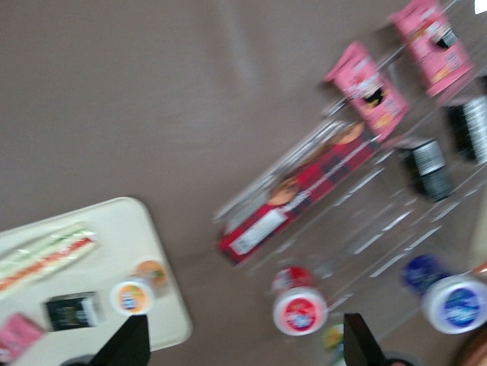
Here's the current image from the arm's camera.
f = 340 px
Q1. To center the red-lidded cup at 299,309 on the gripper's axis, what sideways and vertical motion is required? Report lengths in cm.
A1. To line the gripper up with the red-lidded cup at 299,309 in its own frame, it should move 4.2 cm to the right and 9.7 cm down.

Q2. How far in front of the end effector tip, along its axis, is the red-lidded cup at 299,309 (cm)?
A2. Roughly 21.6 cm ahead of the tips.

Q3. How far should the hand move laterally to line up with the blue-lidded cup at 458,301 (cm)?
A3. Just about 19.0 cm to the right.

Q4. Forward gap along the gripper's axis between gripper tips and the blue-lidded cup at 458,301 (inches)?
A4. Around 6.2 in to go.

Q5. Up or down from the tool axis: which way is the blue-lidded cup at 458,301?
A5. In the gripper's own frame, the vertical direction toward the blue-lidded cup at 458,301 is down.

